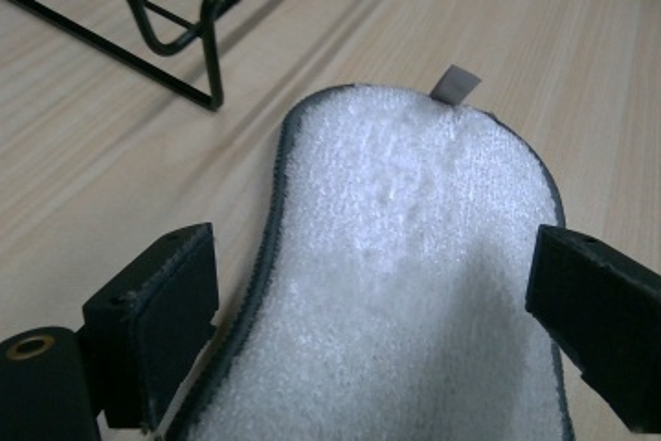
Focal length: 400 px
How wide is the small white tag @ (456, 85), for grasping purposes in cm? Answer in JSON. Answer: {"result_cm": 1.4}
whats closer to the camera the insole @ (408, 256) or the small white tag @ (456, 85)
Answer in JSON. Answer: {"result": "insole"}
